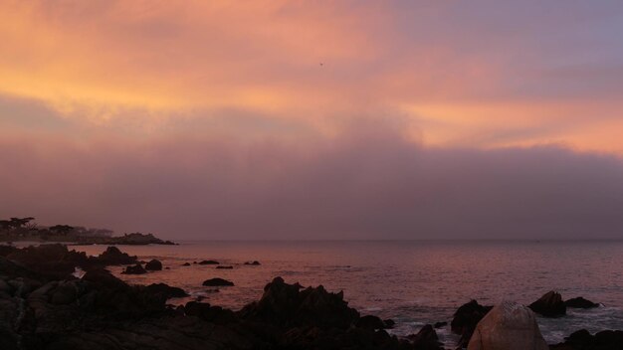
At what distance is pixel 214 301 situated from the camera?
48.8 meters

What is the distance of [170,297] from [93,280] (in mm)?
21206

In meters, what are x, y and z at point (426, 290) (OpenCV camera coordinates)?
(14.73, 14.86, 63.59)

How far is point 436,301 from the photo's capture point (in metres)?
53.6

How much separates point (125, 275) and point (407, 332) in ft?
169

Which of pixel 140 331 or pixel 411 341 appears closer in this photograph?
pixel 140 331

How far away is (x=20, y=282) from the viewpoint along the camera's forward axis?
24.3m

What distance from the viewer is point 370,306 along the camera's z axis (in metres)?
49.2

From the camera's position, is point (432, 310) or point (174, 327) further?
point (432, 310)

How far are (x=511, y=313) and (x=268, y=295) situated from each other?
2053 cm

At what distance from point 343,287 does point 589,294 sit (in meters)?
31.8

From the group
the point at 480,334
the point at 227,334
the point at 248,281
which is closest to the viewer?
the point at 480,334

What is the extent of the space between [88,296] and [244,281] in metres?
47.6

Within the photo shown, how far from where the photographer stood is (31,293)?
23.6 metres

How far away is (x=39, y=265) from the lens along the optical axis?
50844 mm

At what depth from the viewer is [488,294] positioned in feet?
205

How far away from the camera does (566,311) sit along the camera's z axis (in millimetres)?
45906

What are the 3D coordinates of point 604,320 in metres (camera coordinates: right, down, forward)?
(25.18, 12.52, 42.62)

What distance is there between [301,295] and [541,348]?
21.1 m

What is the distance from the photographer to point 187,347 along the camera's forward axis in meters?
21.0

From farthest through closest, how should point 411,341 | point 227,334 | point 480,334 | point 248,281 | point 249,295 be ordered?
point 248,281 > point 249,295 > point 411,341 > point 227,334 > point 480,334

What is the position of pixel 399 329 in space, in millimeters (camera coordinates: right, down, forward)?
(6501, 11422, 36625)

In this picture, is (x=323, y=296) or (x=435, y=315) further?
(x=435, y=315)
